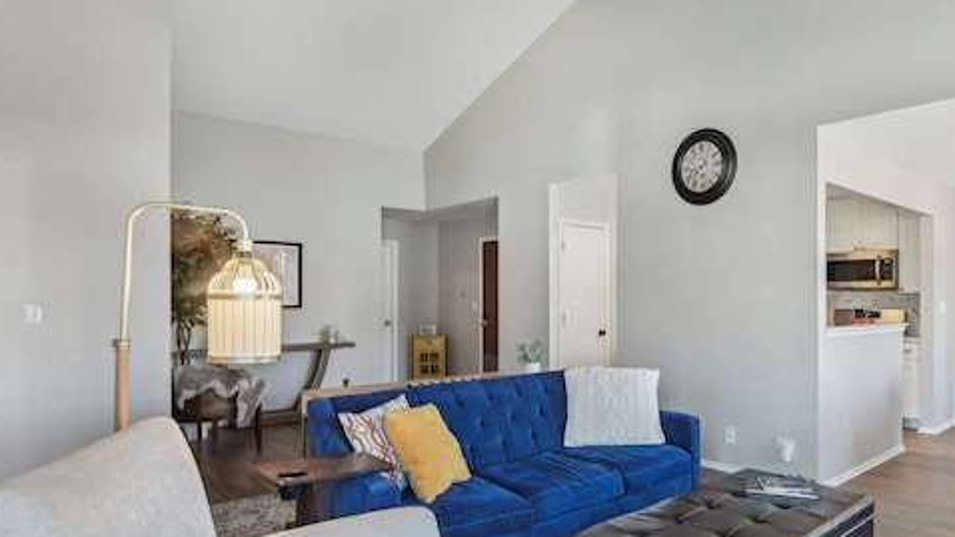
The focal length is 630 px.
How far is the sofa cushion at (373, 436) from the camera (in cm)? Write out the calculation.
Edges: (400, 394), (401, 490)
True size ≈ 40.2 cm
Size in pixels = sqrt((401 - 400)^2 + (490 - 394)^2) = 96 px
Depth = focal length * true size / size in pixels = 630 * 40.2 / 96 = 263.8 cm
